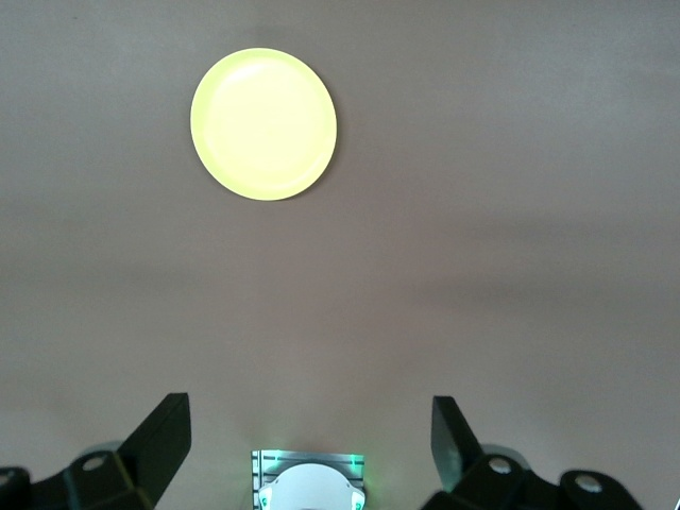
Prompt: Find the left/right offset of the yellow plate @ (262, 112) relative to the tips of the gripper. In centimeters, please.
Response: 8.8 cm left or so.

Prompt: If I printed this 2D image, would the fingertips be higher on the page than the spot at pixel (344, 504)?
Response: Yes.

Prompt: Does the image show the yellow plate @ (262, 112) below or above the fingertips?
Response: In the image, the yellow plate @ (262, 112) is above the fingertips.

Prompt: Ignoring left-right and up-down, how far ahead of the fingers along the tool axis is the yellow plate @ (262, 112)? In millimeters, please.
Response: Around 391 mm to go.

